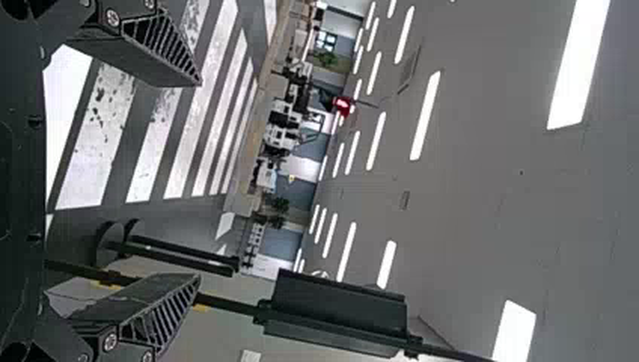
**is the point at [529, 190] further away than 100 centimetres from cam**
Yes.

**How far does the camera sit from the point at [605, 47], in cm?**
It's about 193.5 centimetres away.

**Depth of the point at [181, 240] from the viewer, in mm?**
Roughly 4072 millimetres.

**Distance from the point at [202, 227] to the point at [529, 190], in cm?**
430.0 centimetres

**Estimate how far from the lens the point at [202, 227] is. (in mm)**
Roughly 4982 millimetres.

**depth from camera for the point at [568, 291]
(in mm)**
The depth is 1729 millimetres.

